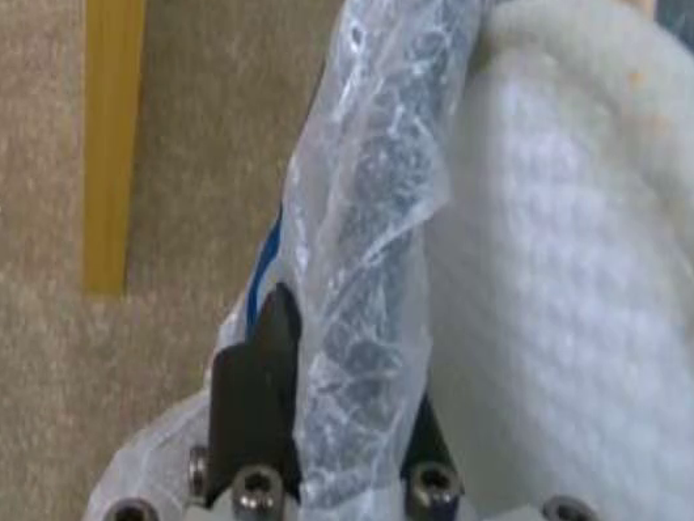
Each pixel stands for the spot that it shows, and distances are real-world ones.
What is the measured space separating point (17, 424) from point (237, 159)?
0.207 m

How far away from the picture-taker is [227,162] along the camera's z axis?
0.452m

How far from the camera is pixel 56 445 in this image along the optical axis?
324 millimetres

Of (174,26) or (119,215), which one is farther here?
(174,26)

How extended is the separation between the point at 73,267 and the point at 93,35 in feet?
0.487

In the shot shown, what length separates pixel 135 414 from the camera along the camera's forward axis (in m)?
0.348

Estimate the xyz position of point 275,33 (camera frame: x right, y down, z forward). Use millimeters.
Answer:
(-59, -136, 529)

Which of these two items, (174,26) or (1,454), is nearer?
(1,454)

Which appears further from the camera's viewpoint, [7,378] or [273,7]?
[273,7]

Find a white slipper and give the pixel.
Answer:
[639, 297]

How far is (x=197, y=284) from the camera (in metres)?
0.400

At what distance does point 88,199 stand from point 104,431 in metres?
0.096

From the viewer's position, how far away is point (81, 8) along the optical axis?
469 mm

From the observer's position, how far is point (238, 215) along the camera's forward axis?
435 mm

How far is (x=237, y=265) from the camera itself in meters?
0.418

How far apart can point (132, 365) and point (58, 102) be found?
0.527ft

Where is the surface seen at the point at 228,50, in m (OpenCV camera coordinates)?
(-0.092, -0.122, 0.502)

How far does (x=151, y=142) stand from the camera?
1.436 feet
